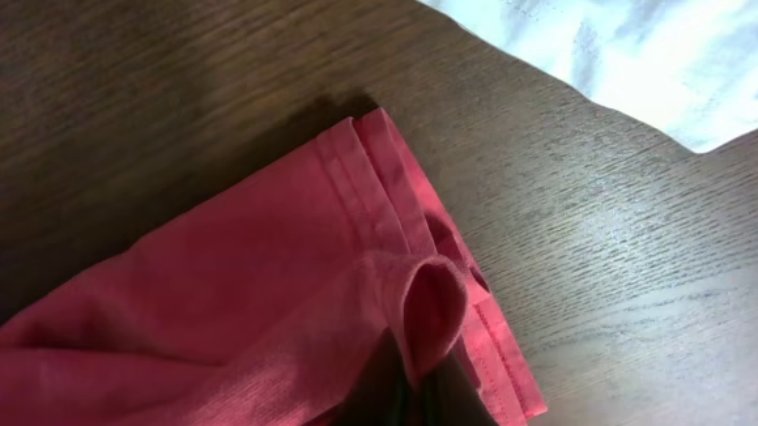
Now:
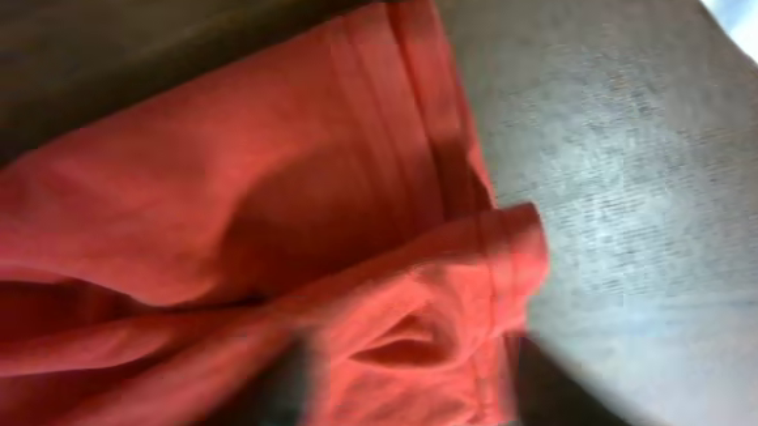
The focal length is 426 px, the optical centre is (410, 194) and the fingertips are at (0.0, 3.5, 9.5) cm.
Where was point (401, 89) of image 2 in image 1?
[368, 172]
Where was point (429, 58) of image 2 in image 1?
[384, 148]
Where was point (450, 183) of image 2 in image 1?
[413, 232]
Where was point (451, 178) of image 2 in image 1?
[413, 228]
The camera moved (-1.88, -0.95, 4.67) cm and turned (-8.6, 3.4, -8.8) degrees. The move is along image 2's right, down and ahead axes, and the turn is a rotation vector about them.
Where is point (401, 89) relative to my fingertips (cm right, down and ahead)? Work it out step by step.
Same point in image 1: (368, 172)
Lens distortion: small
Without the rotation = (368, 172) rotated by (8.6, -3.4, 8.8) degrees = (350, 98)
Disparity in x = 350 - 401 = -51 px
Pixels from centre = 350 - 410 = -60 px
Depth = (focal length · move right - pixels from centre · move ahead) / disparity = (426 · (-1.88) - (-60) · 4.67) / (-51) = (-800.88 - (-280.2)) / (-51) = -520.68 / (-51) = 10.2 cm
Right of the camera = (x - centre x) · depth / focal length = (401 - 410) · 10.2 / 426 = -0.2 cm
Down from the camera = (y - centre y) · depth / focal length = (89 - 194) · 10.2 / 426 = -2.5 cm
Offset = (right, down, depth) - fingertips = (-0.2, -2.5, 10.2) - (0.0, 3.5, 9.5) = (-0.2, -6.0, 0.7) cm
Between the fingers? no
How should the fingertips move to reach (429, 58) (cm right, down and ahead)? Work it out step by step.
Same point in image 1: (384, 148)
Lens distortion: small
Without the rotation = (384, 148) rotated by (8.6, -3.4, 8.8) degrees = (370, 76)
Disparity in x = 370 - 429 = -59 px
Pixels from centre = 370 - 410 = -40 px
Depth = (focal length · move right - pixels from centre · move ahead) / disparity = (426 · (-1.88) - (-40) · 4.67) / (-59) = (-800.88 - (-186.8)) / (-59) = -614.08 / (-59) = 10.4 cm
Right of the camera = (x - centre x) · depth / focal length = (429 - 410) · 10.4 / 426 = 0.5 cm
Down from the camera = (y - centre y) · depth / focal length = (58 - 194) · 10.4 / 426 = -3.3 cm
Offset = (right, down, depth) - fingertips = (0.5, -3.3, 10.4) - (0.0, 3.5, 9.5) = (0.5, -6.8, 0.9) cm
Between the fingers? no
